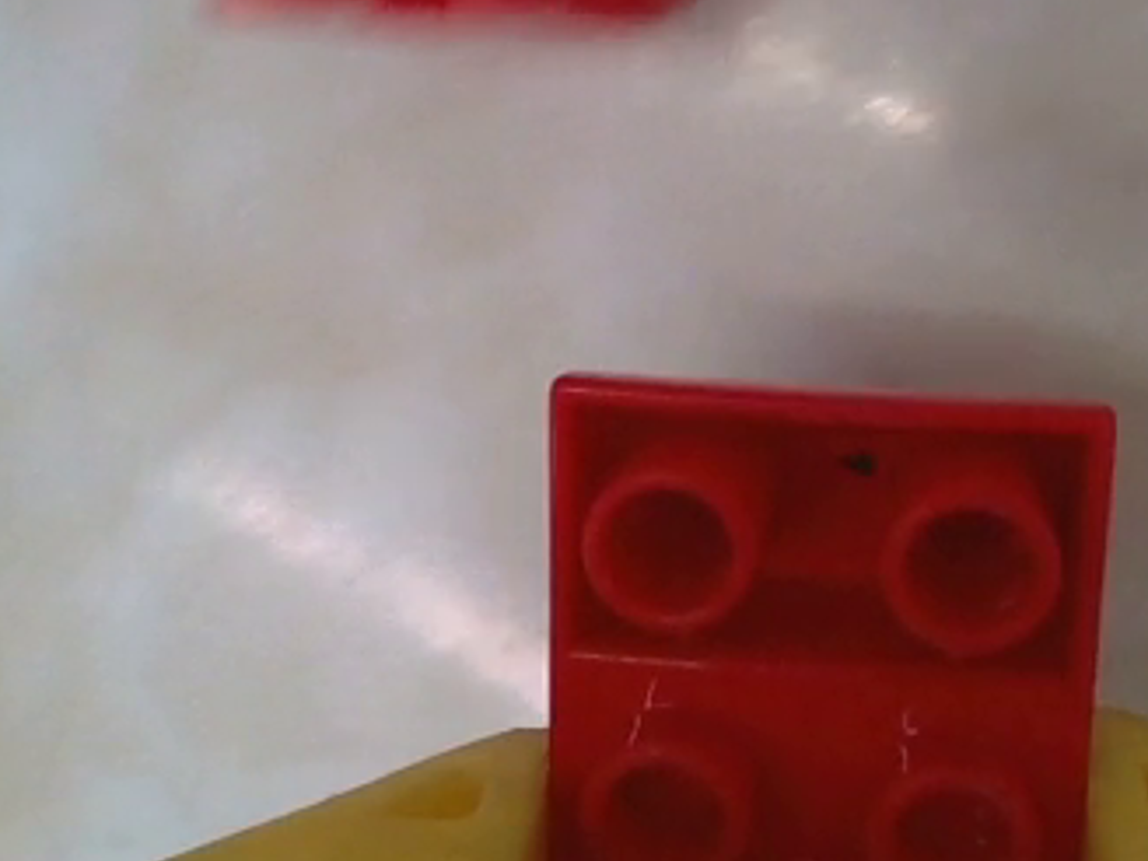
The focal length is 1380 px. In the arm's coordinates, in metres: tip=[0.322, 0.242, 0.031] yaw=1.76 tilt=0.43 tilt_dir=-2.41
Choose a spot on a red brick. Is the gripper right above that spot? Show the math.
Red brick: at (831, 684)
Spot straight below the gripper: (790, 801)
Error right in the picture ≈ 0.006 m
Error up in the picture ≈ 0.013 m
Picture right, in the arm's axes = (cos(yaw), sin(yaw)) = (cos(1.76), sin(1.76)) = (-0.188, 0.982)
Picture up, in the arm's axes = (-sin(yaw), cos(yaw)) = (-0.982, -0.188)
Move = error right × picture right + error up × picture up = 0.006 × (-0.188, 0.982) + 0.013 × (-0.982, -0.188) = (-0.014, 0.003) m
New position = tip + move = (0.322, 0.242) + (-0.014, 0.003) = (0.308, 0.245) m
Length of the move = √((-0.014)² + 0.003²) = 0.014 m
Lined up (within 0.02 m)? 0.014 < 0.02, so yes
